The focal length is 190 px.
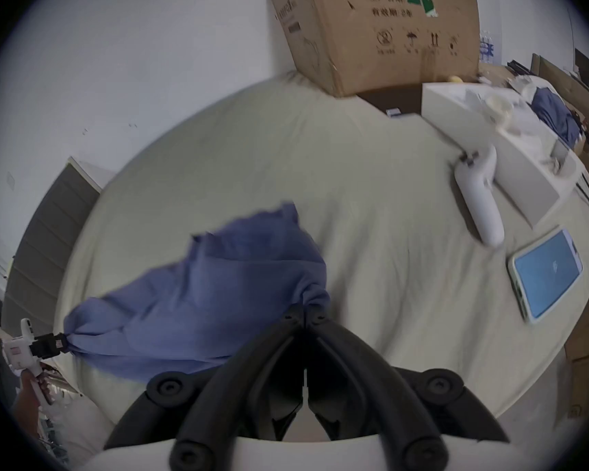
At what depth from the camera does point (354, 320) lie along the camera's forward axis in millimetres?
146

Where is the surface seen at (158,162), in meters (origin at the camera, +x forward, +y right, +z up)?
(0.525, -0.463, 0.240)

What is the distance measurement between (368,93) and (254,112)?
30.6 centimetres

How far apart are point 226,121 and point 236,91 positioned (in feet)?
1.52

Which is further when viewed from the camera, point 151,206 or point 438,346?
point 151,206

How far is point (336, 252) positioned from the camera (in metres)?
0.18

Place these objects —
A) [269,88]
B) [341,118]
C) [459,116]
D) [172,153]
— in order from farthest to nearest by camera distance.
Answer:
[269,88] > [172,153] > [341,118] > [459,116]

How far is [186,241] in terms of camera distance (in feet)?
0.84

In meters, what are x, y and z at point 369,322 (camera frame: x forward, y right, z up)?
(0.142, 0.060, -0.072)

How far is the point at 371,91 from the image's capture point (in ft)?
1.20

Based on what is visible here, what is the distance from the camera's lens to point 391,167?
0.22 metres

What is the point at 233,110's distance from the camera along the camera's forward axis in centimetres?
54.3

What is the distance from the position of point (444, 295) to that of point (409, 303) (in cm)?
3.4

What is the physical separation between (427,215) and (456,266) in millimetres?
63

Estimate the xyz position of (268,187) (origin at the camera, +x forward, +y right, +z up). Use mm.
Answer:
(263, -36, 66)

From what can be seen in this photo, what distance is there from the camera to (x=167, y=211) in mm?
319

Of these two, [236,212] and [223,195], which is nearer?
[236,212]

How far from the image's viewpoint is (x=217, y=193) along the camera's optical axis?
0.29 meters

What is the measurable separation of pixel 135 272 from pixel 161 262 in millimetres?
79

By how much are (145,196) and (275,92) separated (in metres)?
0.52

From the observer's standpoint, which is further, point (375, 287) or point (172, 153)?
point (172, 153)

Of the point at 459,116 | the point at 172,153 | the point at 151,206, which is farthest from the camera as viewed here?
the point at 172,153

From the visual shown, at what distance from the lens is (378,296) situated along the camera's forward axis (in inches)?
5.93
